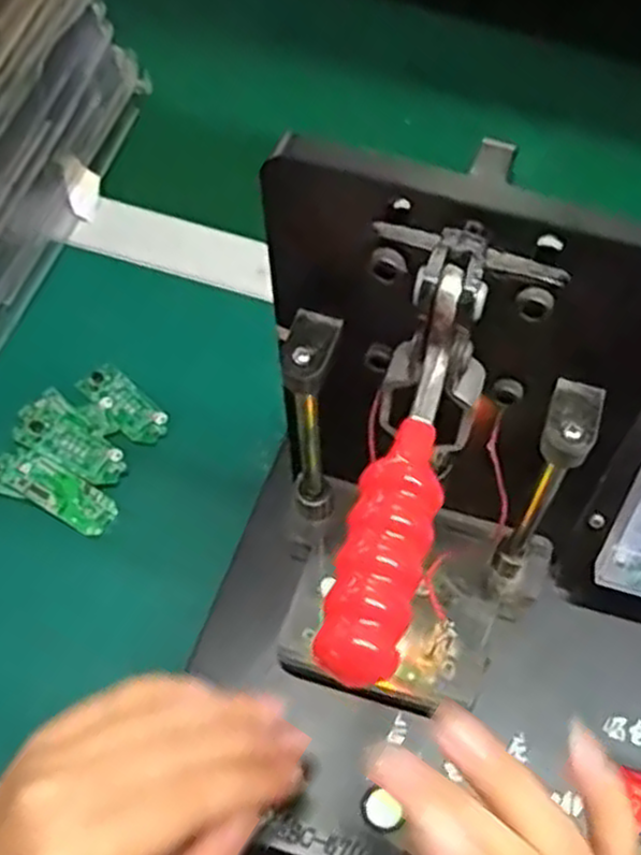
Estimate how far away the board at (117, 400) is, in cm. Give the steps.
Opposite edges: (86, 376), (156, 442)
Real size ≈ 5.4 cm
Apparent size = √((156 − 86)² + (442 − 376)²) = 96 px
Focal length ≈ 820 px
Distance from the camera = focal length × real size ÷ apparent size = 820 × 5.4 ÷ 96 = 46.1 cm
